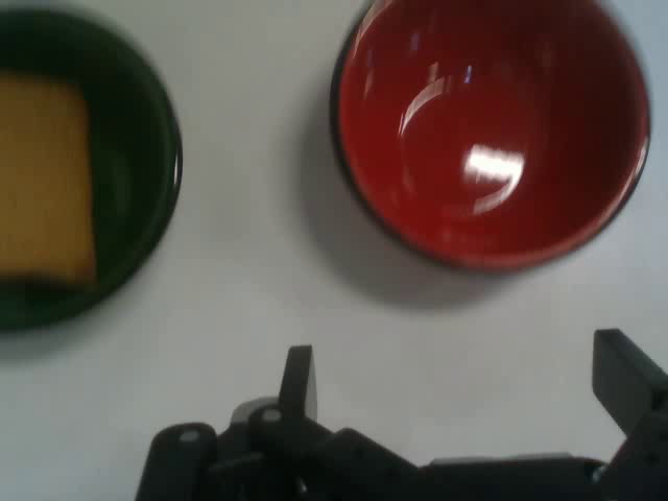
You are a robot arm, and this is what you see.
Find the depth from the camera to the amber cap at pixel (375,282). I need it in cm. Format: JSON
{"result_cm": null}
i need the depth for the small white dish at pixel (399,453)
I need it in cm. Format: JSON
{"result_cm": null}
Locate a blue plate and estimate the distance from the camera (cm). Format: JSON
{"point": null, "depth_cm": null}
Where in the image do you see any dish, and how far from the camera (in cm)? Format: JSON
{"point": [151, 157], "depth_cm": 32.7}
